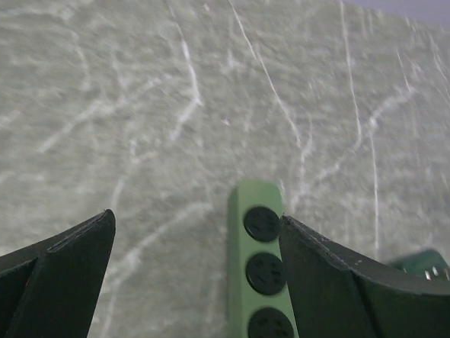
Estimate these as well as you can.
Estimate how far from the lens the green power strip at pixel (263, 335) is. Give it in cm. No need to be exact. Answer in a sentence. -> It's about 21 cm away.
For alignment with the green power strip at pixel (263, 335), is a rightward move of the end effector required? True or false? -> True
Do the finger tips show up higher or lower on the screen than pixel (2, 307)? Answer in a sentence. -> The finger tips are higher in the picture.
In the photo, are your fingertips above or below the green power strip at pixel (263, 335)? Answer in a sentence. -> The fingertips appear above the green power strip at pixel (263, 335) in the photo.
